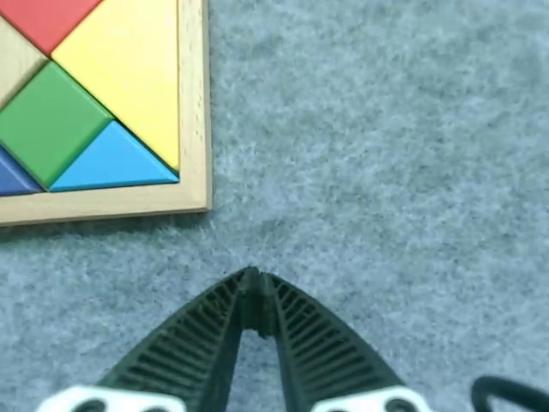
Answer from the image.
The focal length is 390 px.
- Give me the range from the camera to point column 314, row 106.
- ~0.142 metres.
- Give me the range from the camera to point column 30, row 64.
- ~0.145 metres.
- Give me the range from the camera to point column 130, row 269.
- ~0.140 metres.
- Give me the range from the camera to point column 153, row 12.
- ~0.144 metres.
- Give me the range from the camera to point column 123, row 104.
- ~0.140 metres.
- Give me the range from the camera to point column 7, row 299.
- ~0.142 metres.
